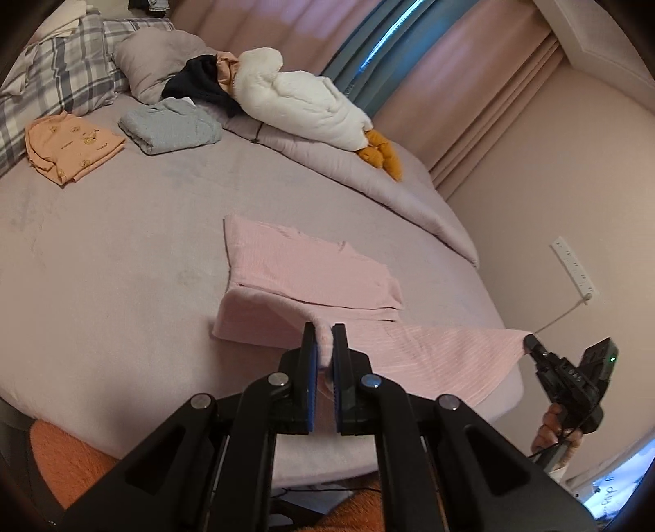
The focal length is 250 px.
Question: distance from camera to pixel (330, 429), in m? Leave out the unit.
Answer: 0.261

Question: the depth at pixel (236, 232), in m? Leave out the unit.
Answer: 0.394

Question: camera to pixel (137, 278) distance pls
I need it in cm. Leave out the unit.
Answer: 24.9

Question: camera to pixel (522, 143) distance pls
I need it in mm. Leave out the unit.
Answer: 1204

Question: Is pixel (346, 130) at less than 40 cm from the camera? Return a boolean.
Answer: False

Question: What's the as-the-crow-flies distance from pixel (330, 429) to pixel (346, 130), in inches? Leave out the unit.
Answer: 31.6

